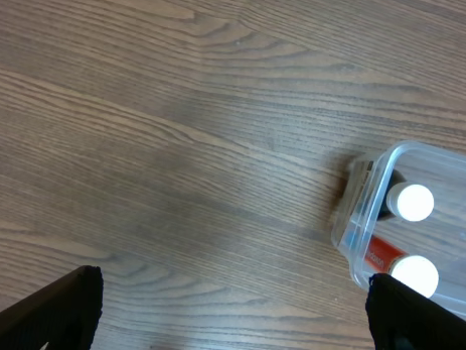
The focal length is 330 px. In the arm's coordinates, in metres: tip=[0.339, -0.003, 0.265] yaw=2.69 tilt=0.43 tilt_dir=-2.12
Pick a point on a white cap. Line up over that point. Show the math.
White cap: pixel (410, 198)
Spot straight below the gripper: (221, 192)
Error right in the picture ≈ 0.147 m
Error up in the picture ≈ 0.008 m
Picture right, in the arm's axes = (cos(yaw), sin(yaw)) = (cos(2.69), sin(2.69)) = (-0.900, 0.436)
Picture up, in the arm's axes = (-sin(yaw), cos(yaw)) = (-0.436, -0.900)
Move = error right × picture right + error up × picture up = 0.147 × (-0.900, 0.436) + 0.008 × (-0.436, -0.900) = (-0.136, 0.057) m
Goal = tip + move = (0.339, -0.003) + (-0.136, 0.057) = (0.203, 0.054) m
Length of the move = √((-0.136)² + 0.057²) = 0.147 m
Lined up to begin with (within 0.02 m)? 0.147 ≥ 0.02, so no
